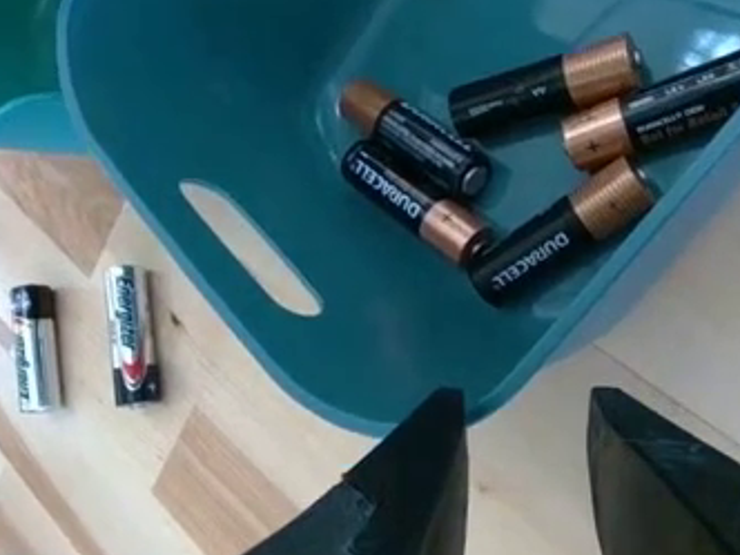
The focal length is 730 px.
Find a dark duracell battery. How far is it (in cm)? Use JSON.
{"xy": [674, 112], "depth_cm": 16.4}
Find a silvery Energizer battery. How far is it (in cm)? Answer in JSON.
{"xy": [128, 297], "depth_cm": 25.3}
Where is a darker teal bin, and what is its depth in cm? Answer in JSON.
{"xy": [208, 61], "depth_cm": 19.6}
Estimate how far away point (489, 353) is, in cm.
17.6
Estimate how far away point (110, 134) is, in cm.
15.9
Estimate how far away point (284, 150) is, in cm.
21.1
